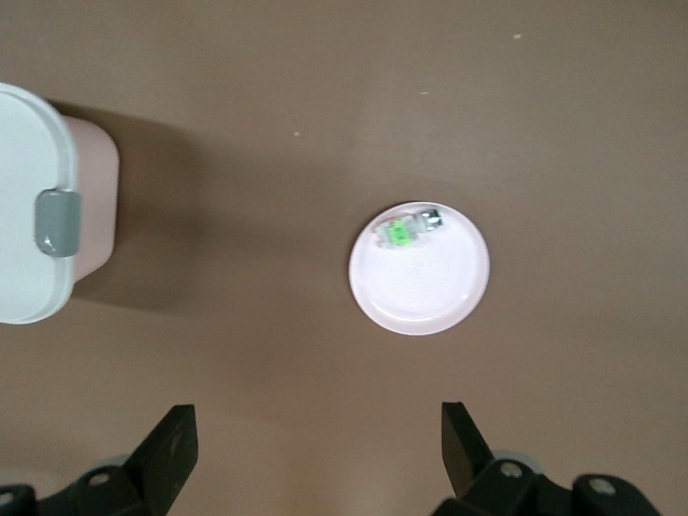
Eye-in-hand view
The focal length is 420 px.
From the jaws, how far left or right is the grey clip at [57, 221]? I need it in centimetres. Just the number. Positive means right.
-26.7

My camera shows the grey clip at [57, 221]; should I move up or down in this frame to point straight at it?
up

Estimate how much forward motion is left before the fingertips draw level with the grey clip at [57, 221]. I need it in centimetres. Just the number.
24.8

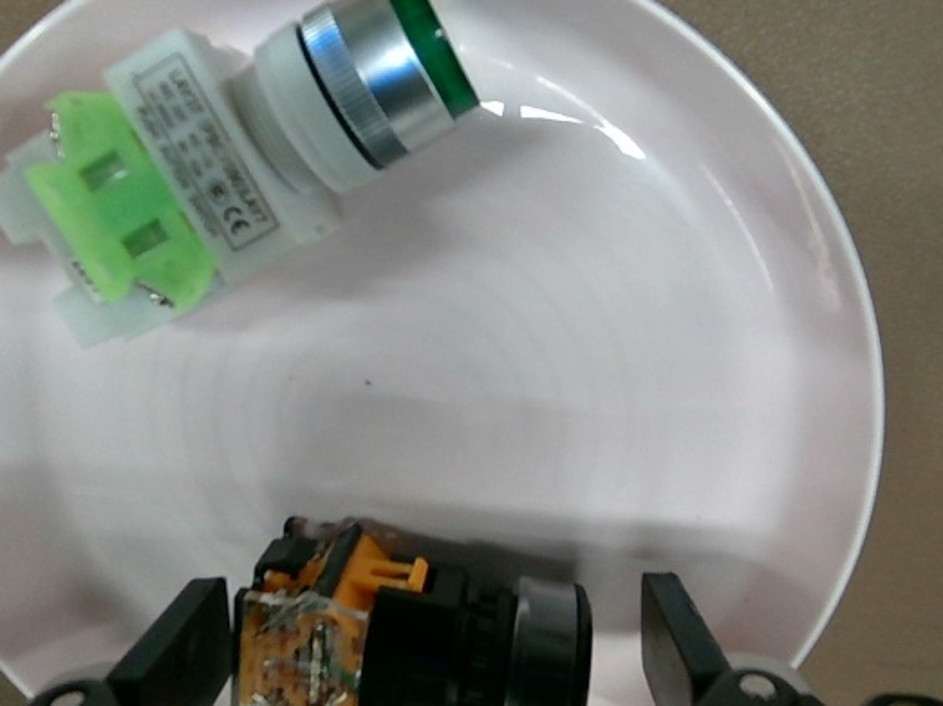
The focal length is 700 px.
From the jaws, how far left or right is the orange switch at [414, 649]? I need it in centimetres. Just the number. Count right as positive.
-0.2

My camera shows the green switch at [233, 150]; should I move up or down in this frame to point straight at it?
up

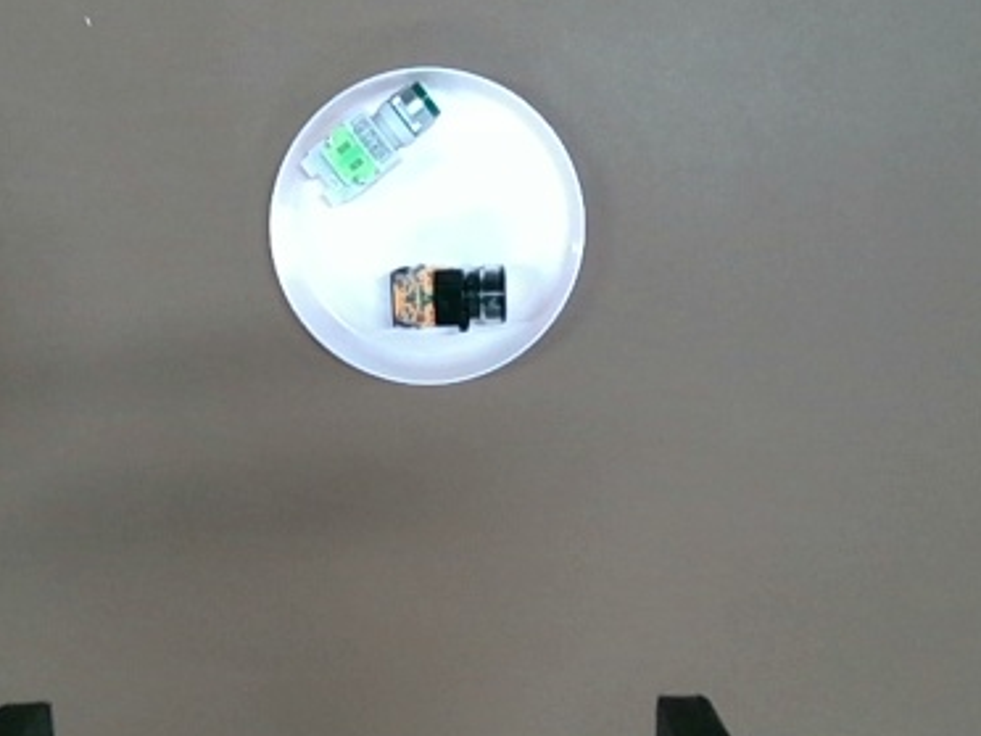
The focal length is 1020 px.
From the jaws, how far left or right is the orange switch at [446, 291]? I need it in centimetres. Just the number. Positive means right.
2.9

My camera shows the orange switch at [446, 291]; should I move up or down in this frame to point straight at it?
up

